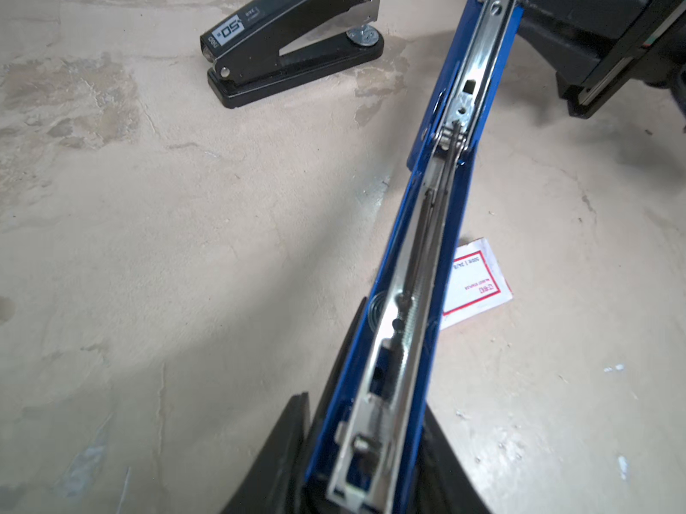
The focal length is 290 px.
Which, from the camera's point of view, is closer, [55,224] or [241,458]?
[241,458]

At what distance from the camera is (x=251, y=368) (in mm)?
150

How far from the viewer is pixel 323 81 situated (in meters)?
0.23

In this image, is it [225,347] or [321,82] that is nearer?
[225,347]

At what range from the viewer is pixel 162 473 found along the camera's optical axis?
131 millimetres

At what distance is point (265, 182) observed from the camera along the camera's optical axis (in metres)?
0.19

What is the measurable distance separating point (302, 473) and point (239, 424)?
92 millimetres

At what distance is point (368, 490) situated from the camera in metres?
0.06

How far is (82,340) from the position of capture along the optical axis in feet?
0.47

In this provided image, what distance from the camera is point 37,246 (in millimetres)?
157

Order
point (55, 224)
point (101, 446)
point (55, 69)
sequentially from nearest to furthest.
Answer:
1. point (101, 446)
2. point (55, 224)
3. point (55, 69)

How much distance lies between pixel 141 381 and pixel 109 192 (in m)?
0.10

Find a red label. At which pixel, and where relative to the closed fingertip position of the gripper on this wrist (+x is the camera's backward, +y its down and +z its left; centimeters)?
[476,281], offset (-7.6, -3.4, -7.8)

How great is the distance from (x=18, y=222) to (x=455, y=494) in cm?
23.0

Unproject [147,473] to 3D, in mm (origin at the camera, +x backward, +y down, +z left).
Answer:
(-130, 88, 84)

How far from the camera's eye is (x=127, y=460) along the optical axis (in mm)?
131

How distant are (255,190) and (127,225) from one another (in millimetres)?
72

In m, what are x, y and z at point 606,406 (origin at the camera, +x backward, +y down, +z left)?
(-0.167, 0.083, -0.156)
